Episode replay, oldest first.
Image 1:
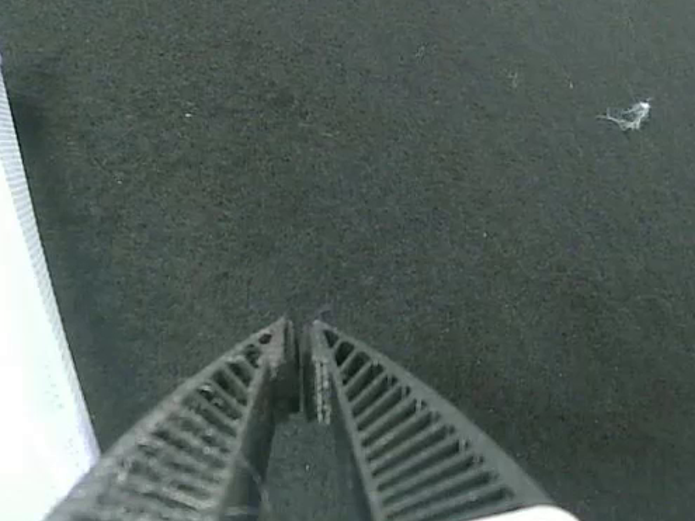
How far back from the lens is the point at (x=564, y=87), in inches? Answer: About 11.1 inches
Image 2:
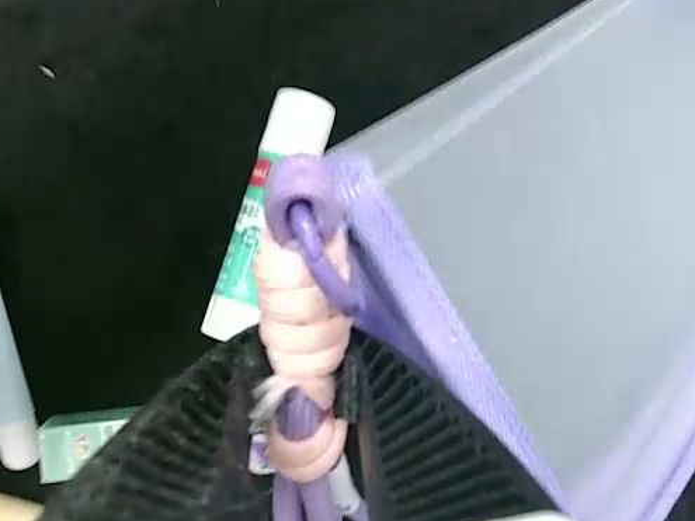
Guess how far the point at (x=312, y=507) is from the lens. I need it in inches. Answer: About 5.1 inches
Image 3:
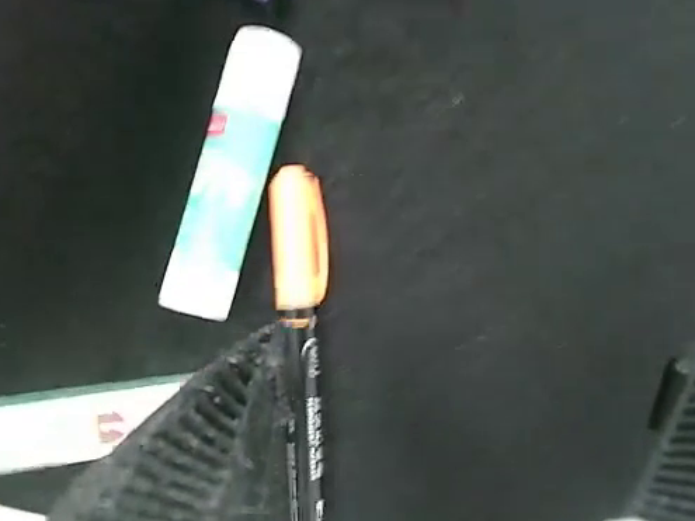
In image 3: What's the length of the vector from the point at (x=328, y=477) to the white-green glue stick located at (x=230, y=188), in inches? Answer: About 3.7 inches
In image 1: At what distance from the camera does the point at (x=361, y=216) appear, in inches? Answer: About 9.2 inches
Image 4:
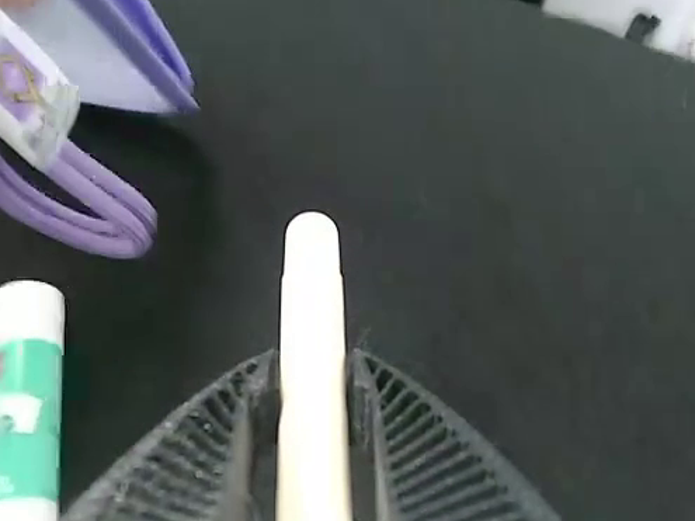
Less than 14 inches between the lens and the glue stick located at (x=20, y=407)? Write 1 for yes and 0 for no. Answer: 1
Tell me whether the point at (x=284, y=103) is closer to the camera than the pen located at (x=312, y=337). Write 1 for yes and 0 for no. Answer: 0
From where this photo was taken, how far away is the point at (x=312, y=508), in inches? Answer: About 4.7 inches
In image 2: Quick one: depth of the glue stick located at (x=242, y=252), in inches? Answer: About 7.9 inches
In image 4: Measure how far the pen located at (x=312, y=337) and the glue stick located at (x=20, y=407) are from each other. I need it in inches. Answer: About 3.8 inches
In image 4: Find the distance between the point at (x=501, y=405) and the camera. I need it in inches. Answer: About 8.7 inches
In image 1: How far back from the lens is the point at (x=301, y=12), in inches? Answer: About 11.2 inches
